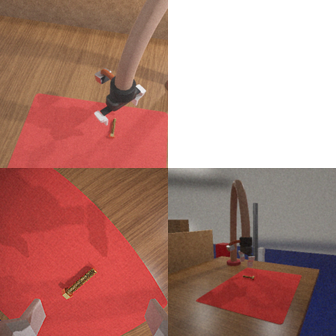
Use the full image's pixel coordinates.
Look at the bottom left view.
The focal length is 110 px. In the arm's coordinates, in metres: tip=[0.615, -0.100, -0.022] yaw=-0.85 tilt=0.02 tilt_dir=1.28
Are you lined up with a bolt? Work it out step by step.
Bolt: at (78, 283)
Going straight down, the gripper lands at: (95, 278)
Offset right in the picture ≈ -0.023 m
Offset up in the picture ≈ -0.002 m
Picture right, in the arm's axes = (cos(yaw), sin(yaw)) = (cos(-0.85), sin(-0.85)) = (0.660, -0.751)
Picture up, in the arm's axes = (-sin(yaw), cos(yaw)) = (0.751, 0.660)
Move = offset right · picture right + offset up · picture up = -0.023 · (0.660, -0.751) + (-0.002) · (0.751, 0.660) = (-0.017, 0.016) m
Goal = tip + move = (0.615, -0.100) + (-0.017, 0.016) = (0.598, -0.084) m
Distance to move = √((-0.017)² + 0.016²) = 0.023 m
Lined up (within 0.02 m)? 0.023 ≥ 0.02, so no
